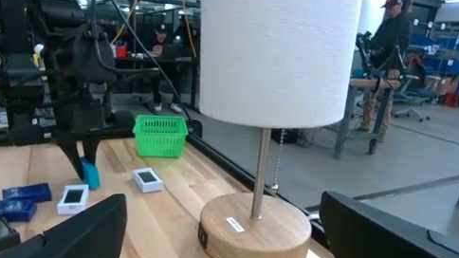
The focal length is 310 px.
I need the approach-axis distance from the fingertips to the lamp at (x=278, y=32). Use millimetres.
177 mm
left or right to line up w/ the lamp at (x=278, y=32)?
right
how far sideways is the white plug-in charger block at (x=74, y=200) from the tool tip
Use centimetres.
left: 19.2 cm
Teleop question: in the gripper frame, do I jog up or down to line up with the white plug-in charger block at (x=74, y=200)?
down
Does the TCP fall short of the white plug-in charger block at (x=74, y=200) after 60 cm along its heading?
no
